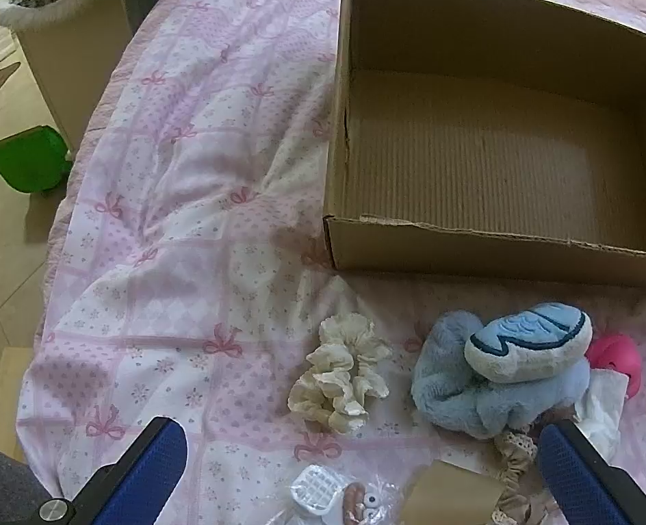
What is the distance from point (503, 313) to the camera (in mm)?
252

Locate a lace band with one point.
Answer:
(519, 497)

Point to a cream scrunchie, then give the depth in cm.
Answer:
(343, 381), 20.3 cm

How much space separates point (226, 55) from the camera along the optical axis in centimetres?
40.5

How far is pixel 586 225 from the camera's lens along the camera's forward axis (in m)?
0.283

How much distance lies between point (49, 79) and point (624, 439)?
1.080 m

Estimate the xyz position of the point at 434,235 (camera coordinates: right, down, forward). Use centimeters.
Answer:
(5.2, -1.3, 19.5)

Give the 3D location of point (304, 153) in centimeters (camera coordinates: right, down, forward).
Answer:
(-1.6, -8.9, 33.6)

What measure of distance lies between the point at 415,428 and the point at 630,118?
0.348m

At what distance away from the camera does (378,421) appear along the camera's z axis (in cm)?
21.4

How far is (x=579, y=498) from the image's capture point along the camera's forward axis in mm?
72

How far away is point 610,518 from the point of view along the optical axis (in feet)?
0.189

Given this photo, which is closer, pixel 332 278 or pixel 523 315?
pixel 523 315

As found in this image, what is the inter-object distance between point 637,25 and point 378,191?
918 millimetres

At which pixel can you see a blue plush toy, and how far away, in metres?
[504, 372], 0.172 metres

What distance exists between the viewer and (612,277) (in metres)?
0.236

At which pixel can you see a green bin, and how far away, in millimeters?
(29, 160), 894 millimeters

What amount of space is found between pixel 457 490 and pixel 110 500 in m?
0.167

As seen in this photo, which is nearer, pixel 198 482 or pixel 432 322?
pixel 198 482

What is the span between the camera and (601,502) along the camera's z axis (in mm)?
62

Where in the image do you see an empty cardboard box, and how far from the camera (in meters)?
(530, 241), 0.186 meters

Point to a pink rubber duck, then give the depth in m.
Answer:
(617, 354), 0.193 m

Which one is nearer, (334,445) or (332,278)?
(334,445)
